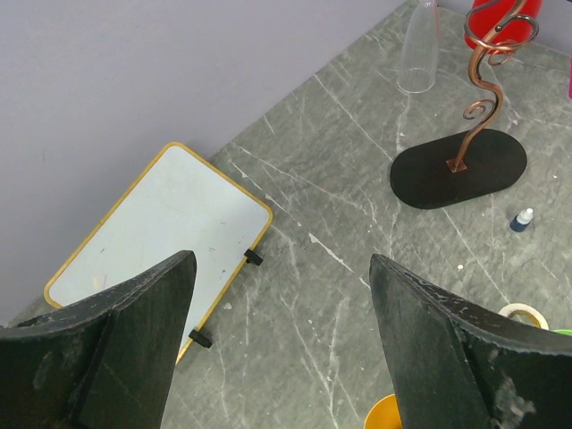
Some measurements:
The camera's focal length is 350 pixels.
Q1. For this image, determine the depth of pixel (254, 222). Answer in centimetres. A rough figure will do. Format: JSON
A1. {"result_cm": 58}

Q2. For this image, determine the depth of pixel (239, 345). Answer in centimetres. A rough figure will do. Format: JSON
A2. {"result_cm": 53}

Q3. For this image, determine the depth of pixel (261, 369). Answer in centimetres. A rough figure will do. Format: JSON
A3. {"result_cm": 51}

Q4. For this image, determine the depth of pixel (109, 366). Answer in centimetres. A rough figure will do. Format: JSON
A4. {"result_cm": 8}

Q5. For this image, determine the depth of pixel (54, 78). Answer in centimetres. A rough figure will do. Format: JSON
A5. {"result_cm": 45}

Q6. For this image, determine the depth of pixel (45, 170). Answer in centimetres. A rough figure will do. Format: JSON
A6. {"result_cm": 51}

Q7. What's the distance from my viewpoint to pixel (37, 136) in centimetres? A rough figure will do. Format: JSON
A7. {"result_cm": 48}

